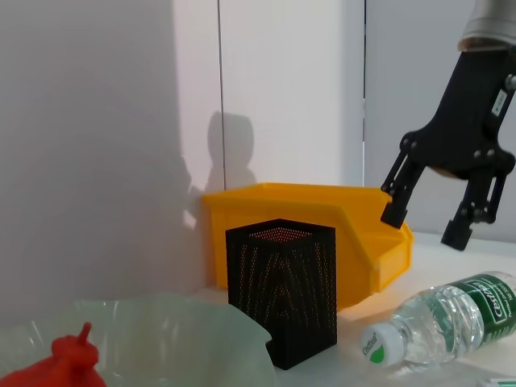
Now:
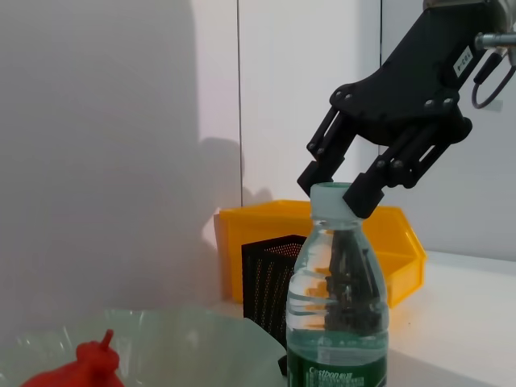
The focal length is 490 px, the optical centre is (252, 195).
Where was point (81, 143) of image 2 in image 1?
[51, 123]
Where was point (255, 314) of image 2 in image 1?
[240, 301]
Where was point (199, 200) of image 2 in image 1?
[180, 183]
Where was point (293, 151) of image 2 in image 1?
[277, 132]
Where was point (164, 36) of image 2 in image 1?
[139, 9]
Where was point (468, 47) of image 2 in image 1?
moved
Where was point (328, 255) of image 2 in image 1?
moved
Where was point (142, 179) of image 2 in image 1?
[118, 162]
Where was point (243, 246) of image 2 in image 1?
[227, 231]
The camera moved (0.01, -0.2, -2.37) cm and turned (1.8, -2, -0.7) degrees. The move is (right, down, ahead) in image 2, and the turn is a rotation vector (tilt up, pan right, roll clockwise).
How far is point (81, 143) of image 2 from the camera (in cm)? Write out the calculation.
In image 1: (51, 123)
Lens distortion: small
Corrected for the turn = (51, 123) rotated by (-1.8, 2, 0.7) degrees = (72, 137)
Disparity in x = 72 - 81 = -9 px, too small to triangulate
Depth ≈ 47.6 cm
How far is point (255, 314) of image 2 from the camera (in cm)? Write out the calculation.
In image 1: (240, 301)
Lens distortion: small
Corrected for the turn = (240, 301) rotated by (-1.8, 2, 0.7) degrees = (256, 317)
Disparity in y = 317 - 314 = 3 px, too small to triangulate
Depth ≈ 45.8 cm
